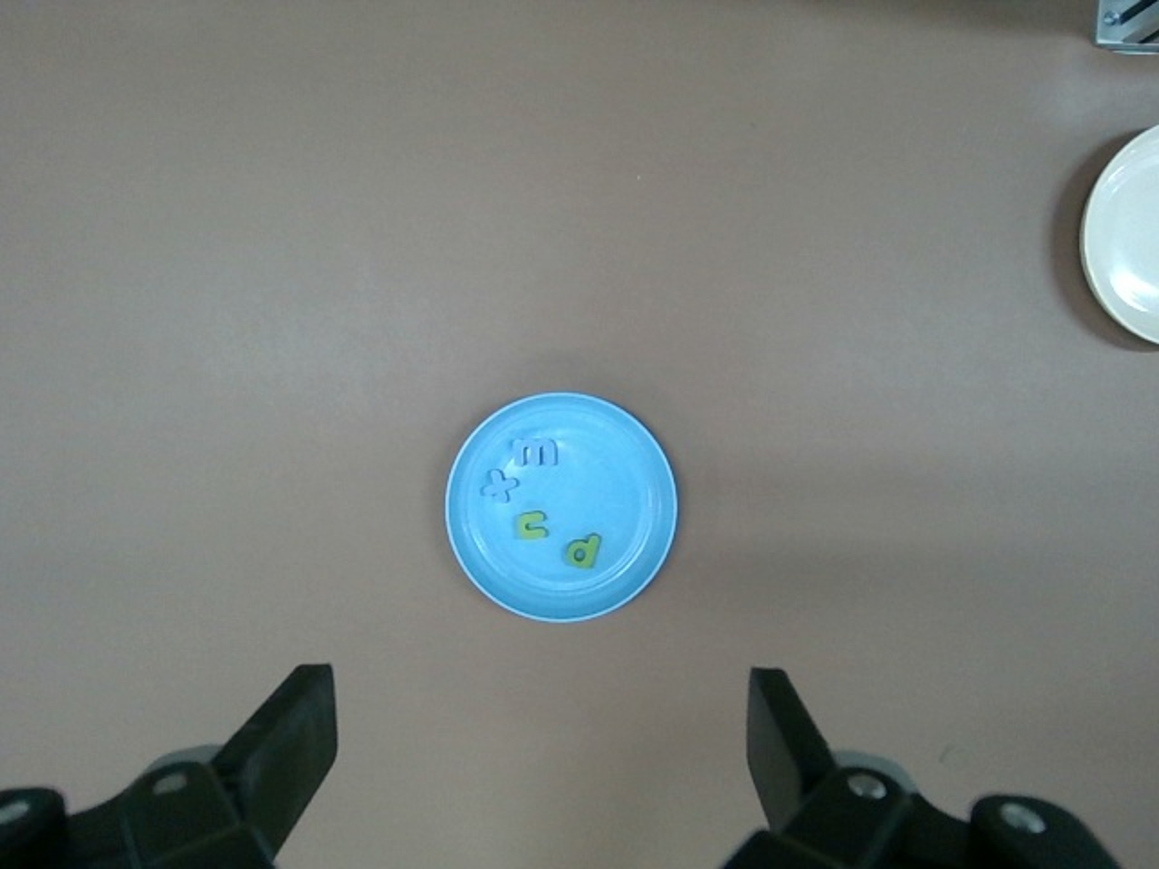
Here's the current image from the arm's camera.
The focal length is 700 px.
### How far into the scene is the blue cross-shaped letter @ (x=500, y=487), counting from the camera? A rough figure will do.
622 mm

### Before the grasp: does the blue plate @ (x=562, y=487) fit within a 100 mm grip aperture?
No

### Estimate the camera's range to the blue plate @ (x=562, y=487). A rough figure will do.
624 mm

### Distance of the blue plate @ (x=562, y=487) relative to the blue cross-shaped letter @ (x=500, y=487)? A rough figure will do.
54 mm

